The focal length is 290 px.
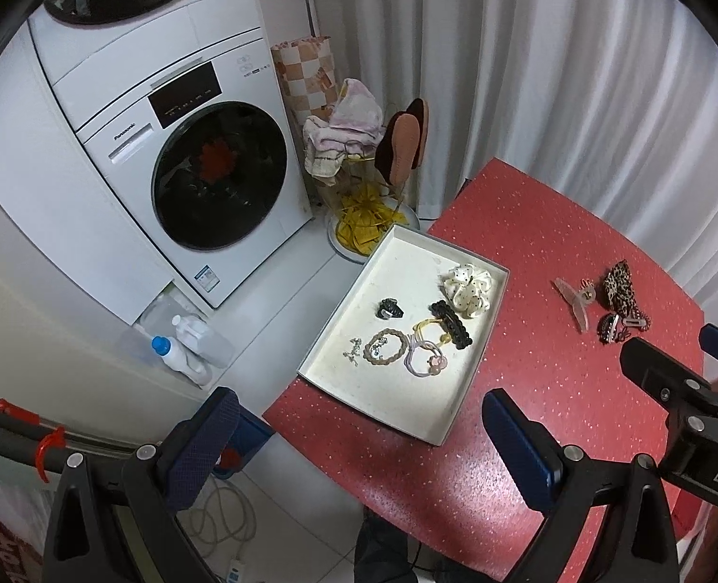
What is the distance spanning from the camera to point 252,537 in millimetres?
669

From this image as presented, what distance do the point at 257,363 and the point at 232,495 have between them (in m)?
0.49

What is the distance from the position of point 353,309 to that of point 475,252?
0.782ft

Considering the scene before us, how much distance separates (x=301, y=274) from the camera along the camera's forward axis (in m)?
1.17

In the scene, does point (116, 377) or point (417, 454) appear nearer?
point (417, 454)

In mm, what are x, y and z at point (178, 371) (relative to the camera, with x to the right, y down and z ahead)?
(-603, 258, 826)

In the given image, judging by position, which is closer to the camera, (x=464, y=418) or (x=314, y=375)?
(x=464, y=418)

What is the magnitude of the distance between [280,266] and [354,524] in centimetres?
100.4

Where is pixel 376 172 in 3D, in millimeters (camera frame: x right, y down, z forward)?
(74, -504, 1172)

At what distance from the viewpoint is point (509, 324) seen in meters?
0.41

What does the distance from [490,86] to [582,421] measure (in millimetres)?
854

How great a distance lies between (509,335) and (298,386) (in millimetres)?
320

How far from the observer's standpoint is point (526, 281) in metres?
0.45

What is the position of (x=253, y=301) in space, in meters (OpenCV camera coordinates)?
(-0.419, 0.036, 1.119)

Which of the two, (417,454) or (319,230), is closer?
(417,454)

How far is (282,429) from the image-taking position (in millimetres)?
356

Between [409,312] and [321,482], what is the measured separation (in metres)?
0.69

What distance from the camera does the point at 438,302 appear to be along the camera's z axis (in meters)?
0.43

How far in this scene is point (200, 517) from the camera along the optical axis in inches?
27.32

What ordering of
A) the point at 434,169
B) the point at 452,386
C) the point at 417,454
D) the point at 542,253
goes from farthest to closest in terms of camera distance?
the point at 434,169 → the point at 542,253 → the point at 452,386 → the point at 417,454

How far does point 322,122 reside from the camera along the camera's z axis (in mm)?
793

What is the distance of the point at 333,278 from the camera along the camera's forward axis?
3.776 feet

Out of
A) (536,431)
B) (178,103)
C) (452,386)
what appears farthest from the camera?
(178,103)
